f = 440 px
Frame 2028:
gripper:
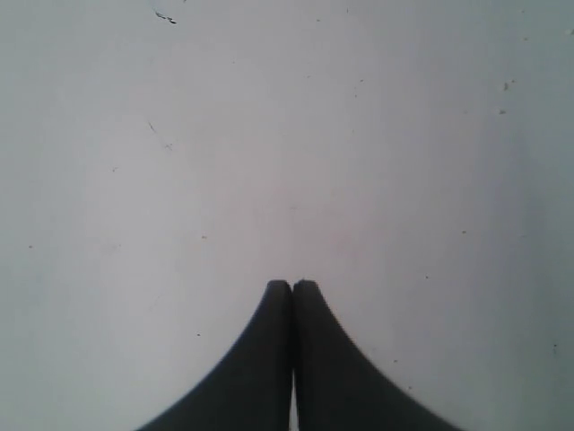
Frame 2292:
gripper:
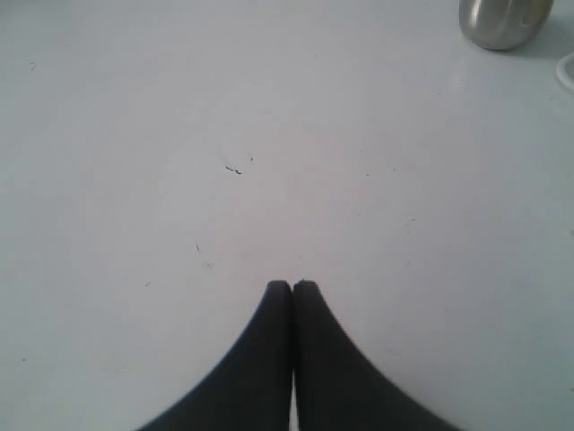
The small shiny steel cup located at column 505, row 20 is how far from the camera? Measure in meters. 0.359 metres
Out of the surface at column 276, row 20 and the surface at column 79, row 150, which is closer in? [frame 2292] the surface at column 79, row 150
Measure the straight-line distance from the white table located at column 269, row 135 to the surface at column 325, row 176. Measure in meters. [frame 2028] 0.045 metres
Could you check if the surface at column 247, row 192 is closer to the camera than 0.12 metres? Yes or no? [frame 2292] no
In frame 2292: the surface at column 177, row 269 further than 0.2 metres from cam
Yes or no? yes
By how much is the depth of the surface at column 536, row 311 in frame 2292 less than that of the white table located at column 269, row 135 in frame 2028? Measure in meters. 0.051 metres
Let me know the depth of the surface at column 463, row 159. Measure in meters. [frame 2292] 0.314 metres
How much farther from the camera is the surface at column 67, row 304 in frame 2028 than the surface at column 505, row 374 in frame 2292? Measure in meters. 0.067 metres
